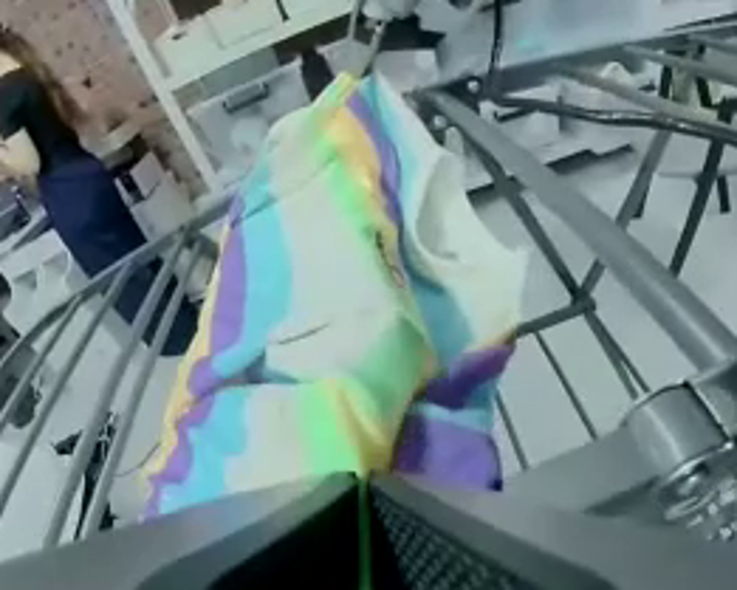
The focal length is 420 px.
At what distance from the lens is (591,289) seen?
60.7 cm

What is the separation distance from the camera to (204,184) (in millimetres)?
2270

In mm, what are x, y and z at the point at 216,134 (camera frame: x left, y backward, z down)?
(534, -1375, -562)

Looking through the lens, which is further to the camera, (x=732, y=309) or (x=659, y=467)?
(x=732, y=309)

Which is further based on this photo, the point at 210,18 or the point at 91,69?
the point at 91,69

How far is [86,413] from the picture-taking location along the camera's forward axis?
5.592ft

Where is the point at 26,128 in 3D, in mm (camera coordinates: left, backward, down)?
(1156, -1135, -551)

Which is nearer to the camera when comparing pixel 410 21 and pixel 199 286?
pixel 410 21

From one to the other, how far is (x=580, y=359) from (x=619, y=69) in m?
1.205

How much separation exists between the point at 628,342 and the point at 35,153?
1.985 metres

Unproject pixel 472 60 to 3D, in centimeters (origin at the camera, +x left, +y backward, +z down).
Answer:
(-40.9, -148.1, -90.0)

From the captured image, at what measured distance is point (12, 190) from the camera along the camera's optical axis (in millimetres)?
1863

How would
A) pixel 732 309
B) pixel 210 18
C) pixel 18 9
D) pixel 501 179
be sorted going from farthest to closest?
pixel 18 9 → pixel 210 18 → pixel 732 309 → pixel 501 179

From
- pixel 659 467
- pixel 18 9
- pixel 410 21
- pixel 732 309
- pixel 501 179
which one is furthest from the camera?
pixel 18 9

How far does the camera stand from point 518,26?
1379 mm

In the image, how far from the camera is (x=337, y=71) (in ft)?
4.721

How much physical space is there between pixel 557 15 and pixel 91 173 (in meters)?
1.856

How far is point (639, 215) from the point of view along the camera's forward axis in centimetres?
148.1

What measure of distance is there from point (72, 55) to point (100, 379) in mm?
1680

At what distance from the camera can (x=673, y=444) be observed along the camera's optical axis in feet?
0.325

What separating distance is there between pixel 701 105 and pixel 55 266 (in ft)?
8.682

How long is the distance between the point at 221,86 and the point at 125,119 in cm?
109.5

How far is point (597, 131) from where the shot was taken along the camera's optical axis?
5.291 feet
